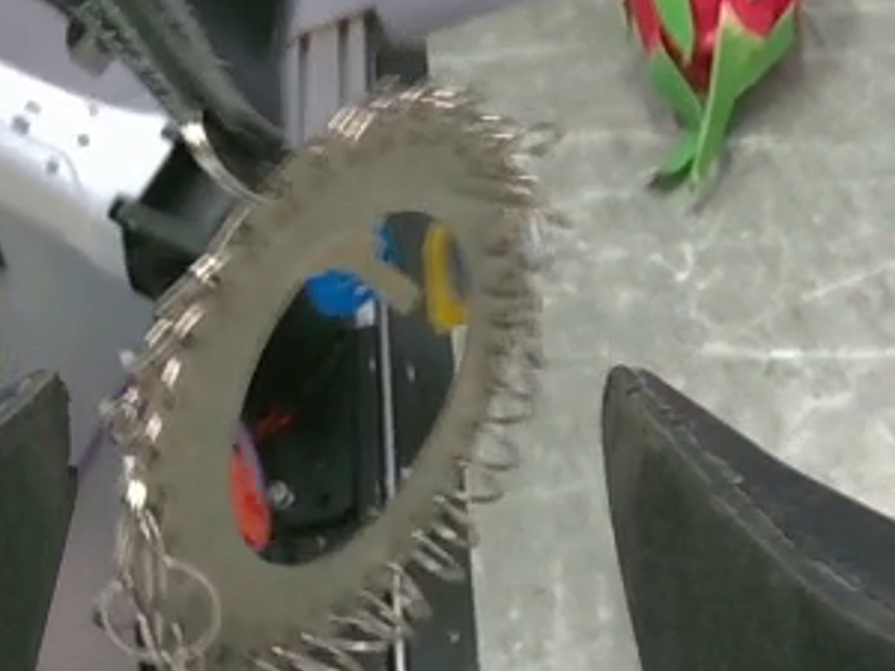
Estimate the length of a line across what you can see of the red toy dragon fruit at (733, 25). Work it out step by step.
Physical size ≈ 8.0 cm
Endpoints: (639, 42), (797, 14)
Size in the image = sqrt((797 - 639)^2 + (42 - 14)^2) = 160 px
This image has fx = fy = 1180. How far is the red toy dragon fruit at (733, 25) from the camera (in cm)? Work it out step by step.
Distance from the camera = focal length * physical size / size in the image = 1180 * 8.0 / 160 = 59.0 cm
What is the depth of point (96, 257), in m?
0.55
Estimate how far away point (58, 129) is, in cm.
52.8
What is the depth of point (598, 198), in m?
0.63
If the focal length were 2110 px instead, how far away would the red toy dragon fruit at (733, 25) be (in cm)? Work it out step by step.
Distance from the camera = focal length * physical size / size in the image = 2110 * 8.0 / 160 = 105.5 cm
